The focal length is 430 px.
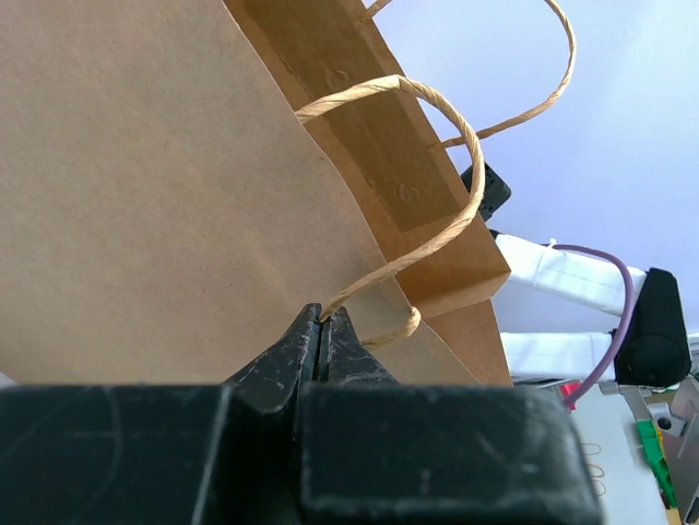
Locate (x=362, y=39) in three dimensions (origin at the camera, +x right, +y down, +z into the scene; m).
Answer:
(0.010, -0.107, 0.202)

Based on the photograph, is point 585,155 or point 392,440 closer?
point 392,440

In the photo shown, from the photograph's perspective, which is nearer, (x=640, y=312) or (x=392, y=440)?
(x=392, y=440)

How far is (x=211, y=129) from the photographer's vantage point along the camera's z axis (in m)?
0.123

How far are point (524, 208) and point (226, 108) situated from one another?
75.8 cm

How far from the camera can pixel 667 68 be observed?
2.086ft

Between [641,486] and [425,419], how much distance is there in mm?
2776

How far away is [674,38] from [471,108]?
0.291 metres

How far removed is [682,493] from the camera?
74.1 centimetres

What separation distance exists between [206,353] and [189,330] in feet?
0.055

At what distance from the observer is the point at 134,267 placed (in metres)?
0.170

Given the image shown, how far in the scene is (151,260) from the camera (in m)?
0.165

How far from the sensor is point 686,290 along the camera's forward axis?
0.769 metres

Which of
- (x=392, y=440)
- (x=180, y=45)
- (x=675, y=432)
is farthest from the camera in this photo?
(x=675, y=432)

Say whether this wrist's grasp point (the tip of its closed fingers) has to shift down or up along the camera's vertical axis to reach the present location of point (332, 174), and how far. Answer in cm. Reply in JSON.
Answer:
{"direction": "up", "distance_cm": 4.5}

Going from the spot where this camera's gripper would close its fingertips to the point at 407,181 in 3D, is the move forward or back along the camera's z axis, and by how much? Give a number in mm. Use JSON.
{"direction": "forward", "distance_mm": 95}

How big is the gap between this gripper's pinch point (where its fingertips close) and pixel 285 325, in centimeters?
3.2

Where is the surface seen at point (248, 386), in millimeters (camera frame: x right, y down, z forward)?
(-17, 22, 78)

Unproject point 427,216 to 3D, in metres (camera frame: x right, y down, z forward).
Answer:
(0.052, -0.030, 0.257)

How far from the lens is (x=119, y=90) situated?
0.395 ft

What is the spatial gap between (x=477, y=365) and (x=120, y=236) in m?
0.179

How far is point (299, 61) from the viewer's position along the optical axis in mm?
216

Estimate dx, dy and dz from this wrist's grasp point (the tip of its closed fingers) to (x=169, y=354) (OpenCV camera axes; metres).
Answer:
(-0.079, 0.027, 0.060)

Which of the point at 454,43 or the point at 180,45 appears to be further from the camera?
the point at 454,43

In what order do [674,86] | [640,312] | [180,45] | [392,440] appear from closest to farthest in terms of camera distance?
[392,440], [180,45], [640,312], [674,86]

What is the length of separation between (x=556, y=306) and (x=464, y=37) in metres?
0.524

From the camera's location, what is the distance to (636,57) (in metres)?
0.639
